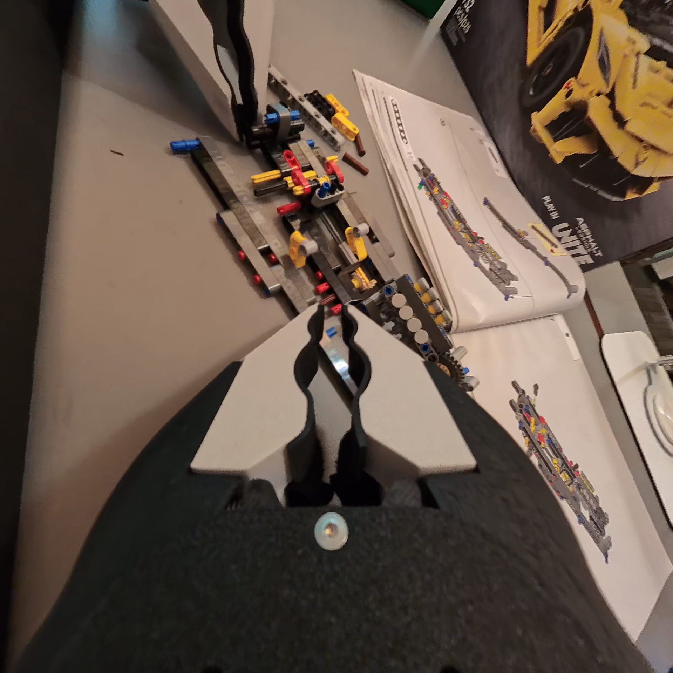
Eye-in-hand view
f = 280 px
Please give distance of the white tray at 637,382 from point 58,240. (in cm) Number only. 55.4
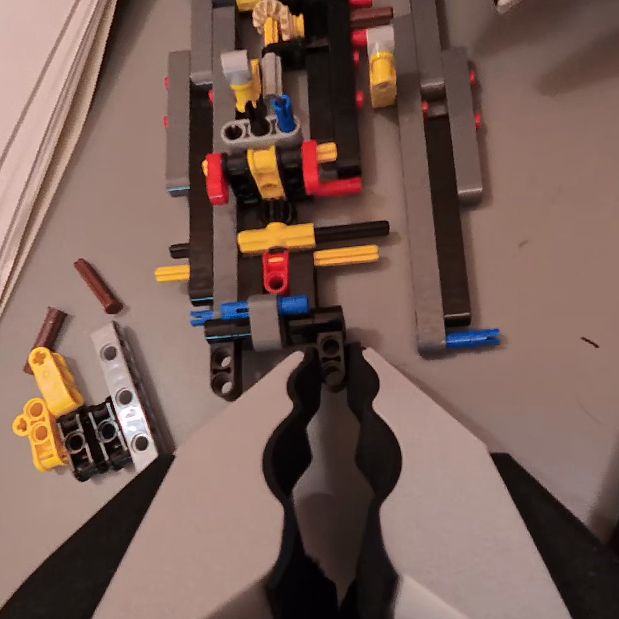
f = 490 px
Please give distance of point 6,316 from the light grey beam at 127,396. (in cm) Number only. 6.1
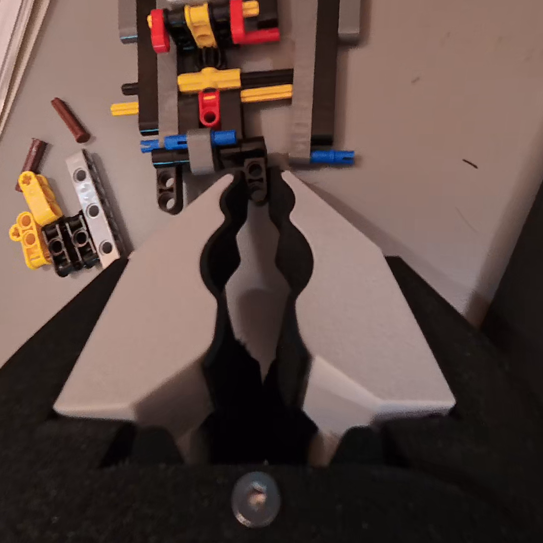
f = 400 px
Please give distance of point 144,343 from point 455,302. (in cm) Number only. 10.8
